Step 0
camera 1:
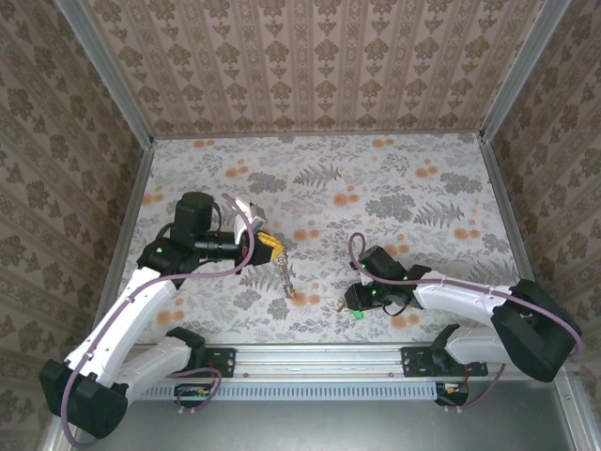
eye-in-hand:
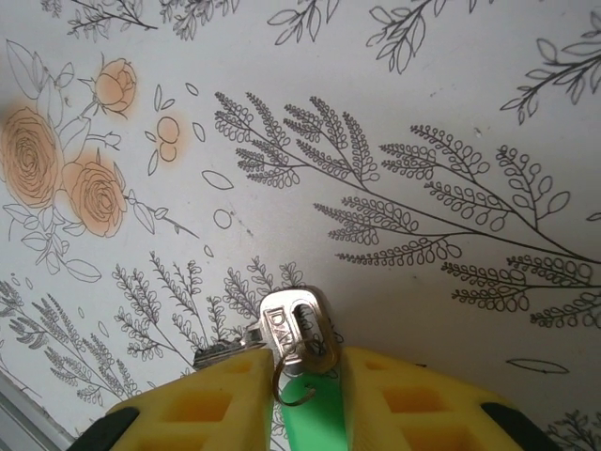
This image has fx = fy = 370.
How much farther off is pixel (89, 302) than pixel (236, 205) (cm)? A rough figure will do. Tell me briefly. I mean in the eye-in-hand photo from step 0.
Roughly 4 cm.

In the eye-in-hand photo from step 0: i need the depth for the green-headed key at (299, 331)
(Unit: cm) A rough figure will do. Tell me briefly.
Depth: 10 cm.

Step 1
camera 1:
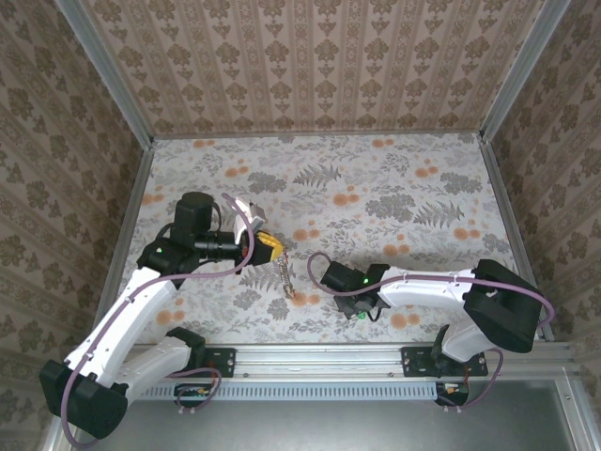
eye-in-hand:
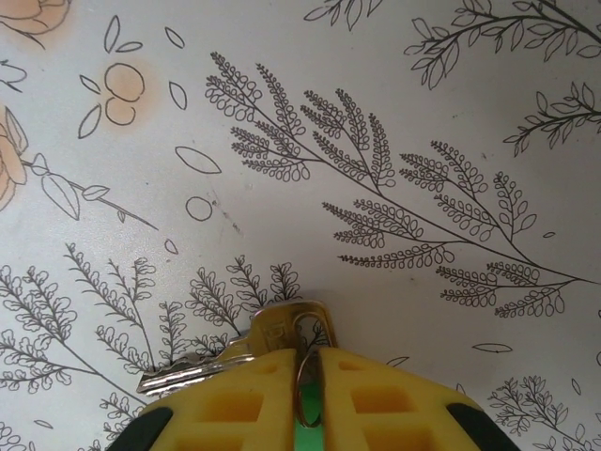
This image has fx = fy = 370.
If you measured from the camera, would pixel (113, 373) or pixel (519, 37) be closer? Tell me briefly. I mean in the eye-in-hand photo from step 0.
Pixel (519, 37).

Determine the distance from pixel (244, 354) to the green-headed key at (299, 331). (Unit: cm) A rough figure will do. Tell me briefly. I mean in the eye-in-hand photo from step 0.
approx 2 cm

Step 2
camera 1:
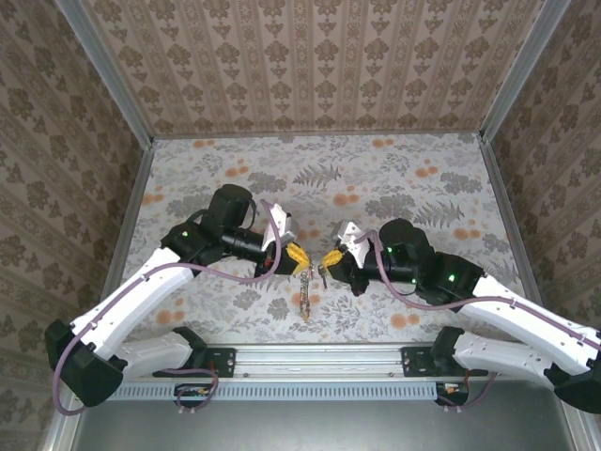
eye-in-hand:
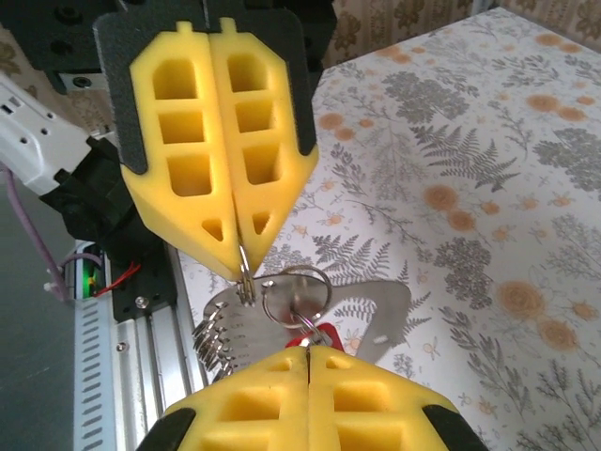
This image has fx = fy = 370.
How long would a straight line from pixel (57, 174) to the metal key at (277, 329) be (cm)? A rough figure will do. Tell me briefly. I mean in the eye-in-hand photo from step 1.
roughly 6 cm

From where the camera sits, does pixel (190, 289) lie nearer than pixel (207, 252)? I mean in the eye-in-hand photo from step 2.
Nope.

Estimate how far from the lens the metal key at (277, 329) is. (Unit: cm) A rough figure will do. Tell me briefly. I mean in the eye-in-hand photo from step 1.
Somewhere near 9 cm.

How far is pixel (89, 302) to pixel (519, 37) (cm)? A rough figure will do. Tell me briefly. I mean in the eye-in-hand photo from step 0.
Roughly 16 cm.

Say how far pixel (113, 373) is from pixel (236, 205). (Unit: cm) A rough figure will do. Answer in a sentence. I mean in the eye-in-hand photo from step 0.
The distance is about 9 cm.

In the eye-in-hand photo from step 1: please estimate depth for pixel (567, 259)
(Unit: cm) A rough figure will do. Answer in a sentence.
Pixel (567, 259) sits about 9 cm away.

